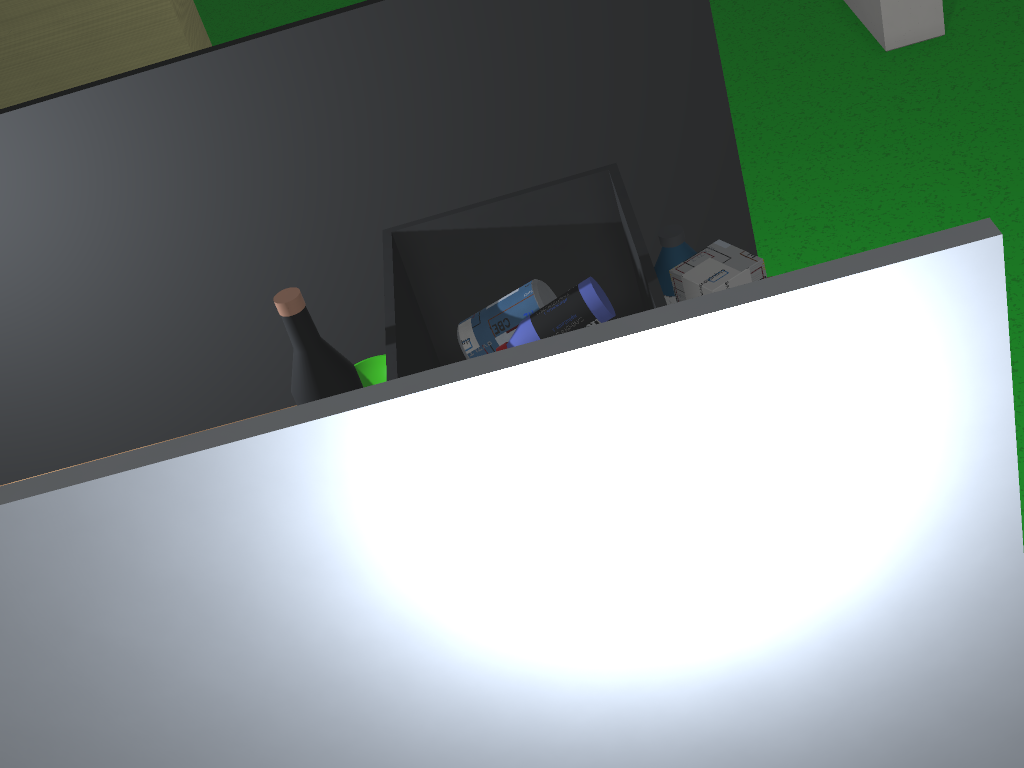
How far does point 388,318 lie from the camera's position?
1.51 m

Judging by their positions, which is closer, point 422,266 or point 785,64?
point 422,266

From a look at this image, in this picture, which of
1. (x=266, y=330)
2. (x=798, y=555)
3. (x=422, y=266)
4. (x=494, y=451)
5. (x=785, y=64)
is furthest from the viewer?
(x=785, y=64)

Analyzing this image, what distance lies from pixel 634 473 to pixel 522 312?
2.233ft

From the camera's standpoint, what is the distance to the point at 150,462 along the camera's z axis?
81.3 centimetres

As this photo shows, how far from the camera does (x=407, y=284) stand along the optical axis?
168.8 centimetres

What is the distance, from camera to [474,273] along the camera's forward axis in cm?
172.0

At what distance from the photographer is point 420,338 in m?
1.67

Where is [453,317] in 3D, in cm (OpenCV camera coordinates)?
(-7.5, -8.6, 175.4)

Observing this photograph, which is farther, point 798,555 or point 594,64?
point 594,64

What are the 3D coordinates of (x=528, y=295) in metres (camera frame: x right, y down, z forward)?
(0.018, -0.098, 1.511)

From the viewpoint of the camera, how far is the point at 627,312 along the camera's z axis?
177.4 centimetres

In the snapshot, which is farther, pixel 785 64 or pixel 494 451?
pixel 785 64

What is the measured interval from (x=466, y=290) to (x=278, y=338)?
0.39m

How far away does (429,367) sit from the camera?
5.509ft

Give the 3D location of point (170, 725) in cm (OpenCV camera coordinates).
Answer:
(-23.6, 23.6, 94.0)

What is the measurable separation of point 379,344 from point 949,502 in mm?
1234

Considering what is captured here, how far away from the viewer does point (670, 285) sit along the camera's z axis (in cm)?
159.9

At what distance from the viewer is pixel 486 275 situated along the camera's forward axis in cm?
172.3

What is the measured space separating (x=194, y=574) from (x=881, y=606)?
0.46 m

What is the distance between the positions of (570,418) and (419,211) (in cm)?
111.6

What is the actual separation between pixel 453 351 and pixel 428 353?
0.08 metres

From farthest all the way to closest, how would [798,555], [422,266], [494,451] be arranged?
[422,266], [798,555], [494,451]
